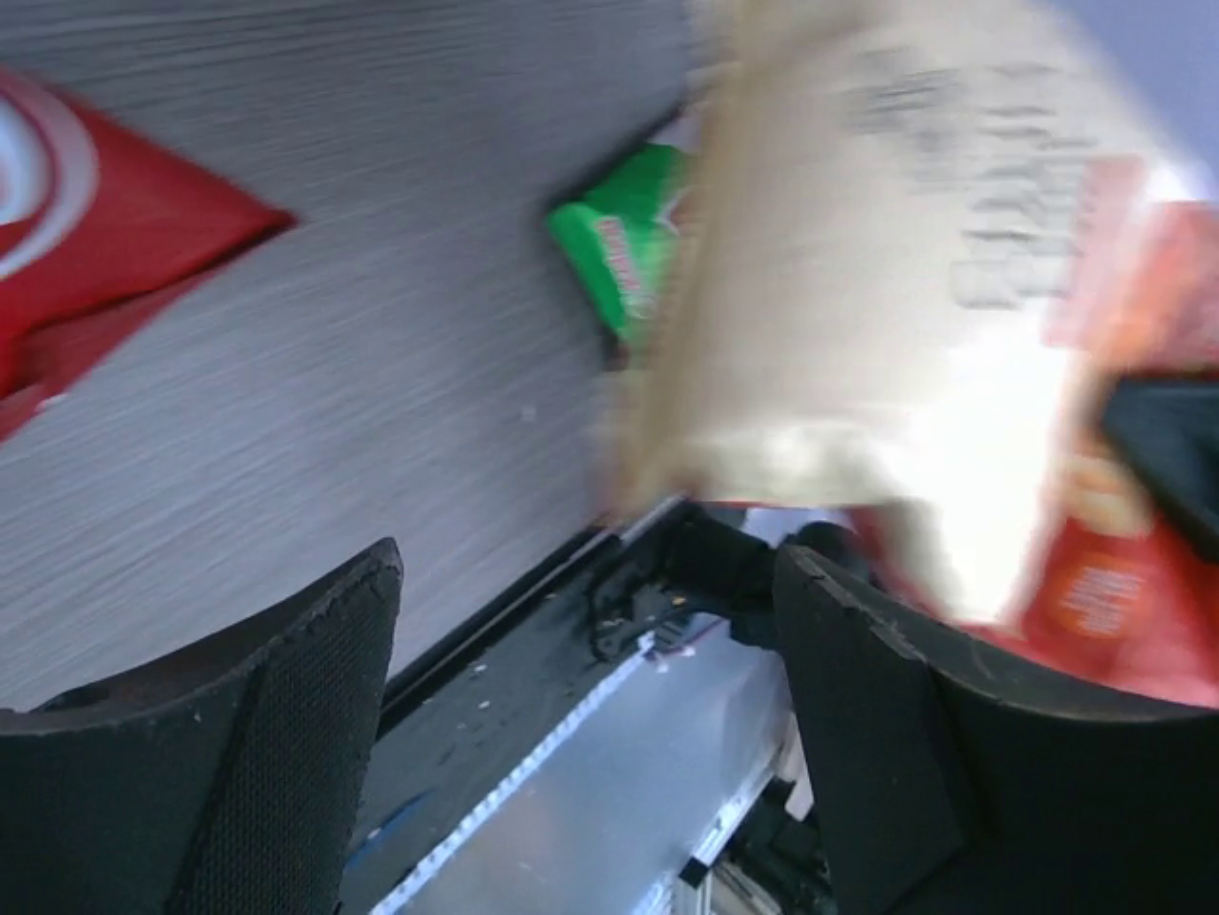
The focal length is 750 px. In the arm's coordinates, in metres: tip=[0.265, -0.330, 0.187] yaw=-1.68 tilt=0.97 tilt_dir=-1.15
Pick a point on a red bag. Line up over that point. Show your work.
Red bag: pixel (111, 223)
Going straight down, the gripper lands at: (188, 374)
Error right in the image ≈ -0.032 m
Error up in the image ≈ 0.058 m
Image right, in the arm's axes = (cos(yaw), sin(yaw)) = (cos(-1.68), sin(-1.68)) = (-0.109, -0.994)
Image up, in the arm's axes = (-sin(yaw), cos(yaw)) = (0.994, -0.109)
Move = error right × image right + error up × image up = -0.032 × (-0.109, -0.994) + 0.058 × (0.994, -0.109) = (0.061, 0.025) m
New position = tip + move = (0.265, -0.330) + (0.061, 0.025) = (0.326, -0.305) m
Distance to move = √(0.061² + 0.025²) = 0.066 m
Lined up before moving (within 0.02 m)? 0.066 ≥ 0.02, so no
